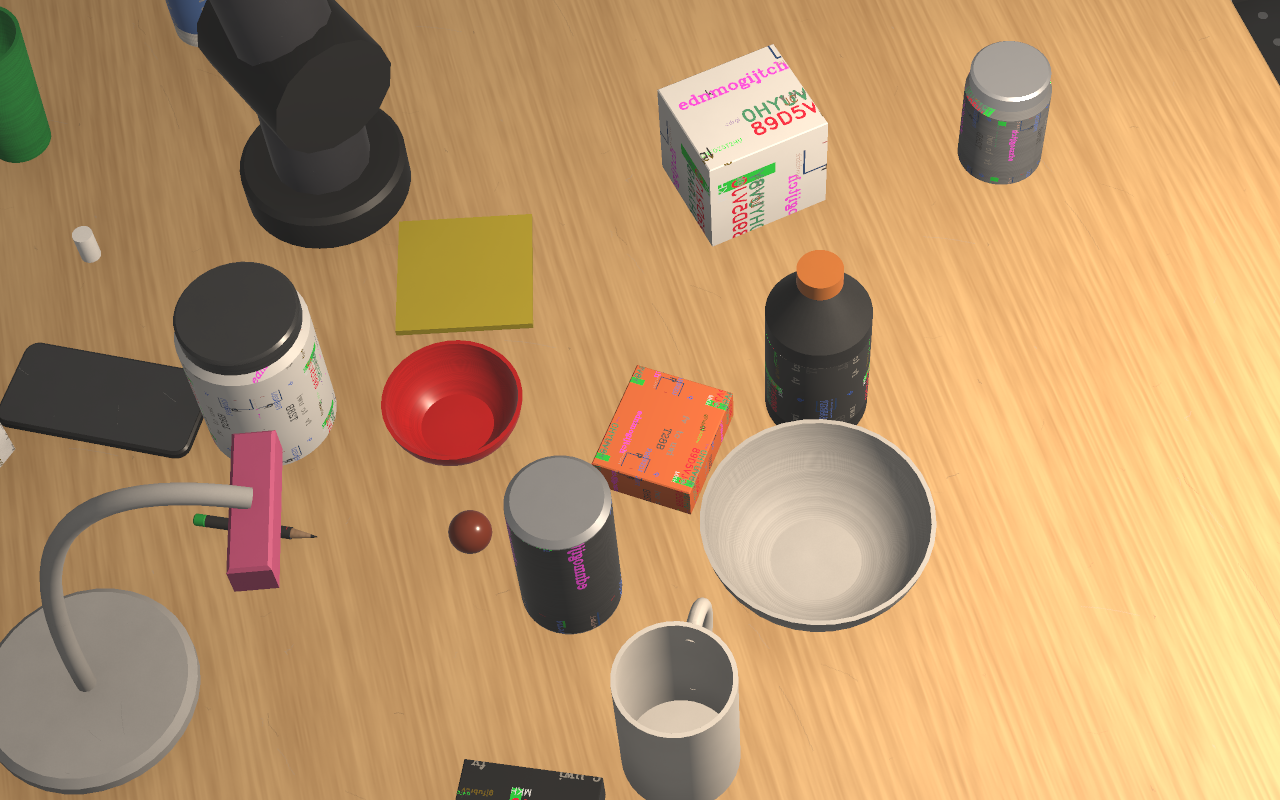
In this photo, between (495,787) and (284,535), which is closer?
(495,787)

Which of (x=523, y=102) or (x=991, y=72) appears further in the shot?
(x=523, y=102)

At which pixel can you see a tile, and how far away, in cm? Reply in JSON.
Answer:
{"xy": [465, 275], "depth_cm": 154.6}

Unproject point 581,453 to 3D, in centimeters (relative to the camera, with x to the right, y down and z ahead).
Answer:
(-4.0, 3.6, 146.7)

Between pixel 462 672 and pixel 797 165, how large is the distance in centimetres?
43.1

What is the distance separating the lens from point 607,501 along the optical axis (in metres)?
1.307

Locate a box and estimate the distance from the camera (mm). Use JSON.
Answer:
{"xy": [664, 438], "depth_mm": 1436}

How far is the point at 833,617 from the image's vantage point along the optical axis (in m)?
1.377

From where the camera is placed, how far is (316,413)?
4.754ft

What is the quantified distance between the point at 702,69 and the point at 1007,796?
2.032 ft

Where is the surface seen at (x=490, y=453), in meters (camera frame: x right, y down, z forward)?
(-0.100, 0.036, 1.442)

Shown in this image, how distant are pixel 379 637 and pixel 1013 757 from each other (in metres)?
0.411

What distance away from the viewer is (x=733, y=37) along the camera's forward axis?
5.453 ft

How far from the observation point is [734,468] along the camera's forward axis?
1.400m

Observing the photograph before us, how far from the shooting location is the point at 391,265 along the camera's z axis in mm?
1561

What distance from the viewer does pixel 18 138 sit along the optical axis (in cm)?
160.6

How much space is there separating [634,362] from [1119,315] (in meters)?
0.340

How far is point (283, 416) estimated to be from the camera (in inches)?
55.97

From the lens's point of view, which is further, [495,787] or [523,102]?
[523,102]
